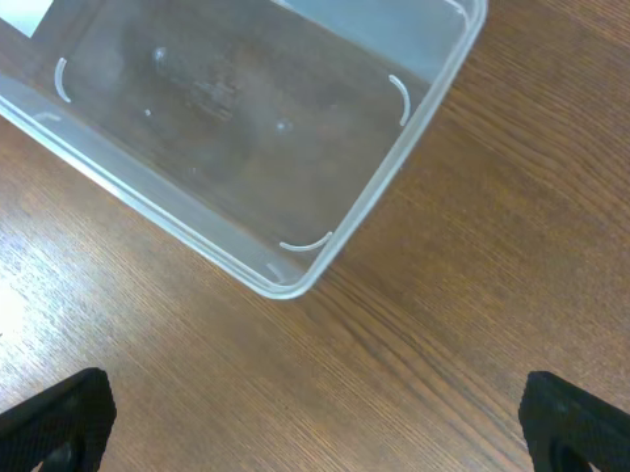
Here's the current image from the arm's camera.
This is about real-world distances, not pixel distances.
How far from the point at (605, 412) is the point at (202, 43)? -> 354 millimeters
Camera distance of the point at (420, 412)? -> 283 millimeters
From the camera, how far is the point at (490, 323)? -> 283 millimeters
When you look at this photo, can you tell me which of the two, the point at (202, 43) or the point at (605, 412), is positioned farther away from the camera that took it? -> the point at (202, 43)
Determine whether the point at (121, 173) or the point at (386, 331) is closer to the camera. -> the point at (386, 331)
